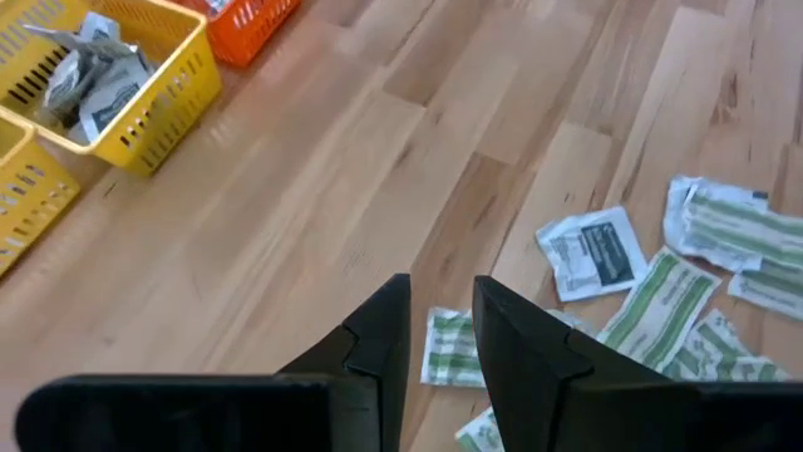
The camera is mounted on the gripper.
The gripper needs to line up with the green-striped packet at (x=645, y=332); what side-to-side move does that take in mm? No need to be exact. Right 116 millimeters.
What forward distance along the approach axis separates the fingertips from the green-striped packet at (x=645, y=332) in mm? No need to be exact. Approximately 84 millimeters.
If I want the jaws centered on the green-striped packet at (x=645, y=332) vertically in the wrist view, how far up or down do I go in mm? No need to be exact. Down 67 millimeters.
